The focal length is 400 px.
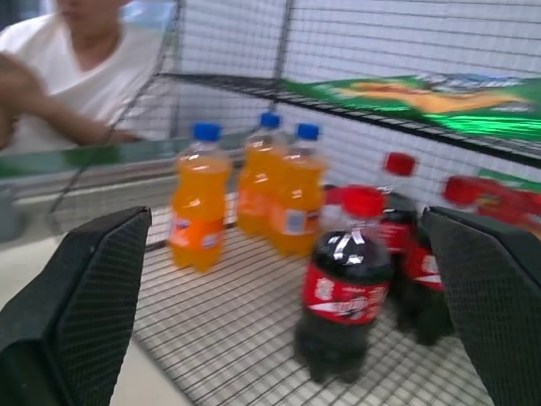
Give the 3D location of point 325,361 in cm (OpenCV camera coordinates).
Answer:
(4.9, 14.0, 35.8)

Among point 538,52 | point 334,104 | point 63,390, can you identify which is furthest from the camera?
point 538,52

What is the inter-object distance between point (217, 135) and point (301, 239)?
0.18 meters

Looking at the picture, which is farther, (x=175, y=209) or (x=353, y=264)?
(x=175, y=209)

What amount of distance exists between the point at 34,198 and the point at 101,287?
487 millimetres

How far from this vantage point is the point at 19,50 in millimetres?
822

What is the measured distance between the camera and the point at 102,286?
7.0 centimetres

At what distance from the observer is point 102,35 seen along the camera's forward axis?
84.5 cm

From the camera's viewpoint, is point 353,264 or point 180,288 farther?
point 180,288

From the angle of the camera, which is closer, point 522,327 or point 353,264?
point 522,327

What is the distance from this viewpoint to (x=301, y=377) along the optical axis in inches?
13.35

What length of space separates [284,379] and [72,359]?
30.3 centimetres

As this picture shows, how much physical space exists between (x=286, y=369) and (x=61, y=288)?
12.37 inches

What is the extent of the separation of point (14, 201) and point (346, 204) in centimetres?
38.2

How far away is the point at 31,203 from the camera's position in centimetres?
47.5

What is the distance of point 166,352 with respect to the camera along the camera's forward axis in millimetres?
342

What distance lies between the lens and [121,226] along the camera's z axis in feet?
0.27

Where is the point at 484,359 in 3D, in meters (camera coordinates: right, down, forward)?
(0.042, 0.031, 0.080)

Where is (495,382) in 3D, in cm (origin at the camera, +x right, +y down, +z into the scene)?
(4.2, 3.3, 7.6)

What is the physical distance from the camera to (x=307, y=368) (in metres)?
0.35

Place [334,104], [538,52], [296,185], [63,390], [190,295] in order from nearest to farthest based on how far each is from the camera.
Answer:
[63,390], [334,104], [190,295], [296,185], [538,52]

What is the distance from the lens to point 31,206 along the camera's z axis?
476 millimetres

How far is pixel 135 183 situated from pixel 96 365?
56.5 cm
